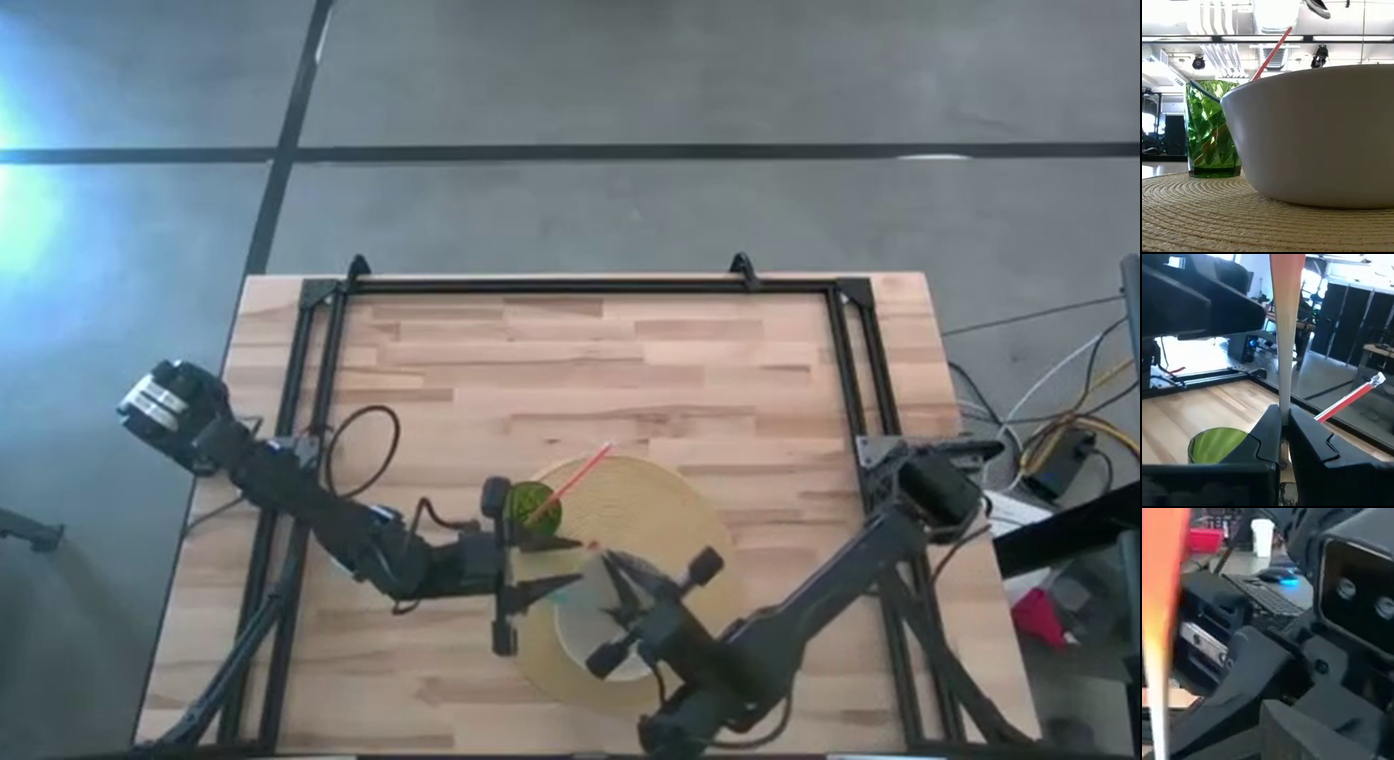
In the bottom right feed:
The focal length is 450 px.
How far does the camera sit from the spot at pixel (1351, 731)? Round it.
approx. 16 centimetres
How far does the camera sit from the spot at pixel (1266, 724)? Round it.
approx. 10 centimetres
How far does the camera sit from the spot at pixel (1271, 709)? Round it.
approx. 10 centimetres
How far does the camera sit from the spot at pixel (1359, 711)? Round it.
approx. 17 centimetres
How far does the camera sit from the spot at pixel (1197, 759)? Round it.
approx. 15 centimetres
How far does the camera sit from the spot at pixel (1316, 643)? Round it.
approx. 20 centimetres
